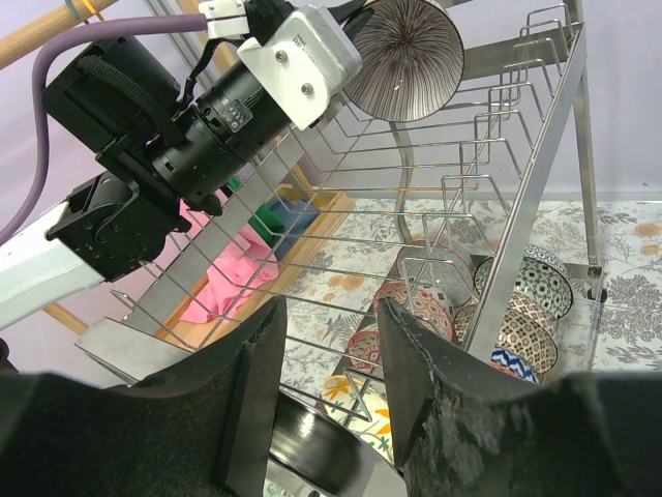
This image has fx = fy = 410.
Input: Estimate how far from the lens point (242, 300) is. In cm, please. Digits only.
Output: 80.9
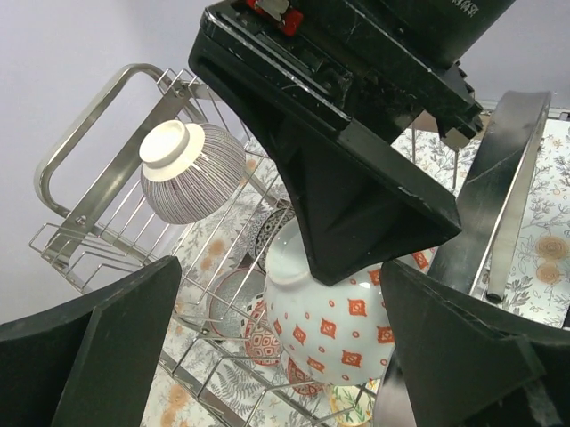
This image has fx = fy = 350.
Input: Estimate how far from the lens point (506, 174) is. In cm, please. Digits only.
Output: 15.3
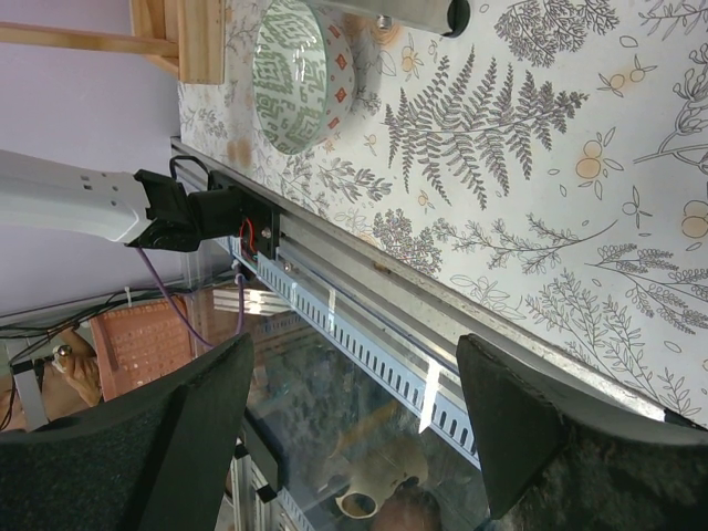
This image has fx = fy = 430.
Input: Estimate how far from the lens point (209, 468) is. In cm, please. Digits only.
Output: 10.5
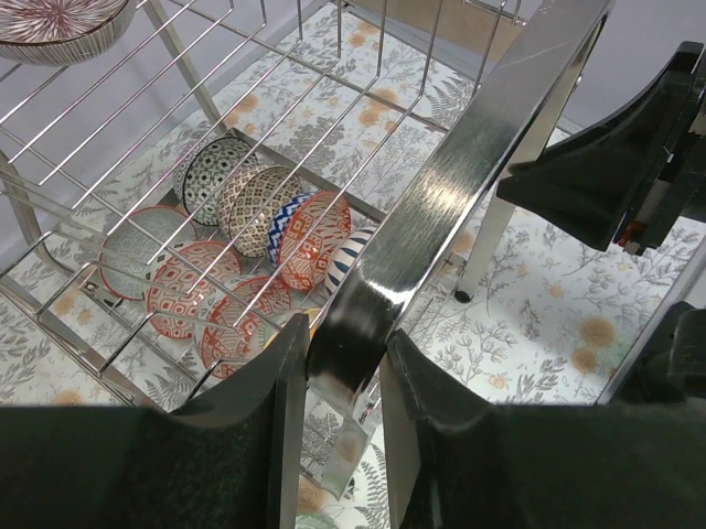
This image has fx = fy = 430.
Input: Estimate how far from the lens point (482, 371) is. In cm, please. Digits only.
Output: 50.8
